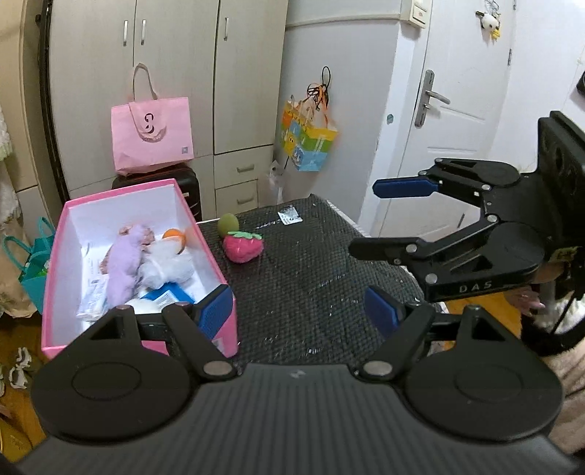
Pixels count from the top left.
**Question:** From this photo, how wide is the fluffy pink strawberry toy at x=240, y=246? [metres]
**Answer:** Something like 0.065 metres.

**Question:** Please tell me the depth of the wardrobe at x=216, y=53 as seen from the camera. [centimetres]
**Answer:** About 94.8 centimetres from the camera.

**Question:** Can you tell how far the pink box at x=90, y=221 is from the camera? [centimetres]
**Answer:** Maybe 36.8 centimetres.

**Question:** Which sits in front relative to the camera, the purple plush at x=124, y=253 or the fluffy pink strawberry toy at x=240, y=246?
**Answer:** The purple plush, it seems.

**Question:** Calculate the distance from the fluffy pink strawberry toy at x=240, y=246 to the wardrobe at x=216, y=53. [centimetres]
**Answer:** The distance is about 95.3 centimetres.

